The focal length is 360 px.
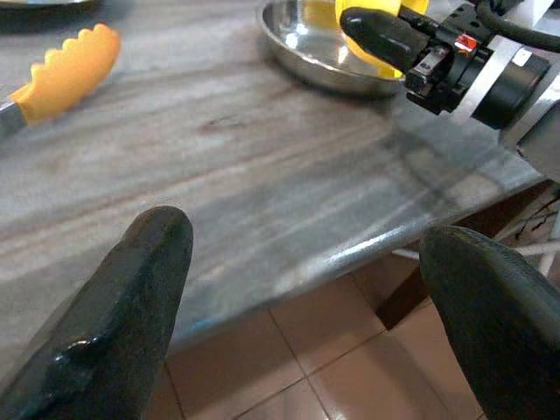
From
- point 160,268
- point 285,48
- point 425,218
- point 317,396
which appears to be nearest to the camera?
point 160,268

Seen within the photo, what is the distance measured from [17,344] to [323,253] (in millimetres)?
128

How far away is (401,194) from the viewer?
0.22 metres

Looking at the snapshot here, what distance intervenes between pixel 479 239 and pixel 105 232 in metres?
0.15

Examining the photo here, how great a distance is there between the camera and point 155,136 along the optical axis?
8.11 inches

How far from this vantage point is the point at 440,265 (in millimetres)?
91

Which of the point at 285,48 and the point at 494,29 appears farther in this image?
the point at 285,48

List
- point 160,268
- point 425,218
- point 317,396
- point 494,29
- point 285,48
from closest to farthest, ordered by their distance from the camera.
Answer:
point 160,268, point 494,29, point 425,218, point 285,48, point 317,396

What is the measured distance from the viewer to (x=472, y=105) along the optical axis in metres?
0.20

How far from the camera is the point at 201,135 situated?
8.44 inches

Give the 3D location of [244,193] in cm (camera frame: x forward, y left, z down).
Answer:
(19.2, 2.1, -0.9)

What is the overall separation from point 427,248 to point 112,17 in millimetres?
303

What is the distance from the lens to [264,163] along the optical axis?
0.21 m

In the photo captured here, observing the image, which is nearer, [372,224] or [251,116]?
[372,224]

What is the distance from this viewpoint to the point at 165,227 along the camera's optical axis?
0.271 feet

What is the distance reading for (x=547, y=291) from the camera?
64mm

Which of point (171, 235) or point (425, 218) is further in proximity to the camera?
point (425, 218)

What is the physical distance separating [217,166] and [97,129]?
2.77 inches

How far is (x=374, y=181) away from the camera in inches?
8.66

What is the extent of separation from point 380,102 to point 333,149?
0.249 feet

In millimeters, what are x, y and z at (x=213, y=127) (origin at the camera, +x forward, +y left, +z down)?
(221, 44, -51)

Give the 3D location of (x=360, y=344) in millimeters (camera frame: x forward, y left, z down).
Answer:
(881, -186, 329)

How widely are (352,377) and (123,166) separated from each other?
80.1cm
